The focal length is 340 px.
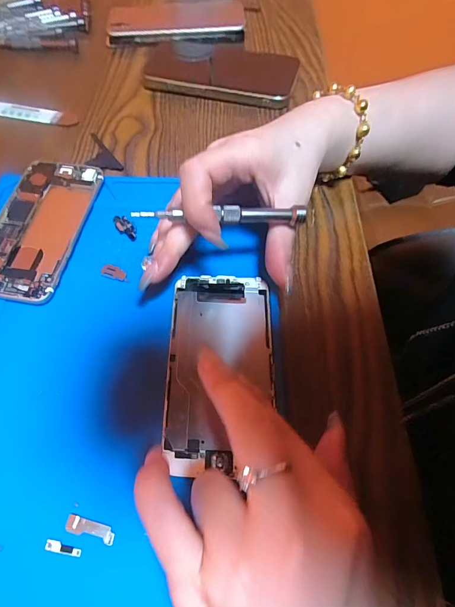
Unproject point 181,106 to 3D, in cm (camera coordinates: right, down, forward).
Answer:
(-5.1, -18.0, 37.7)

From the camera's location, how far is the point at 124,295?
0.764 feet

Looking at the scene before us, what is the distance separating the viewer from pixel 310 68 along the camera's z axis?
1.389 ft

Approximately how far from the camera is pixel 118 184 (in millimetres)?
299

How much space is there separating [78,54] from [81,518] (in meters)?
0.473

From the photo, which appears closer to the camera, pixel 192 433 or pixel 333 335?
pixel 192 433

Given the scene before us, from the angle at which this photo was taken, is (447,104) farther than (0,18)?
No

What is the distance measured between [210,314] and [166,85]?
0.273 metres

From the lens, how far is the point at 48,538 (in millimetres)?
138

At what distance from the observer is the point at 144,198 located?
0.959 ft

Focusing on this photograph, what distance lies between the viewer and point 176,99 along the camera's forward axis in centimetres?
38.2

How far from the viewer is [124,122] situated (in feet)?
1.165

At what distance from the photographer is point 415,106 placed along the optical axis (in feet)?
1.021

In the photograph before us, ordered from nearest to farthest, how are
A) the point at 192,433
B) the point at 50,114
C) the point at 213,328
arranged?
the point at 192,433, the point at 213,328, the point at 50,114

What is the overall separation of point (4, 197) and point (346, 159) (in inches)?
10.48

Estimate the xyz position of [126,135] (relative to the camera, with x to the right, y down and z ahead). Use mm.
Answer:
(-99, -145, 344)

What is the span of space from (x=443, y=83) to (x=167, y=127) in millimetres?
223

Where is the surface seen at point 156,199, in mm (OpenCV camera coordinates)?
(-61, -77, 292)

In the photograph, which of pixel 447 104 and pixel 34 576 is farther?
pixel 447 104

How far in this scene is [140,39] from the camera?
1.437ft

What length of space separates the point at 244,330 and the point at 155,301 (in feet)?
0.209

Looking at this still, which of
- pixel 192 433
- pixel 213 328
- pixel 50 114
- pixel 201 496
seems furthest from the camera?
pixel 50 114

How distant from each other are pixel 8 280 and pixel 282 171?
0.639ft
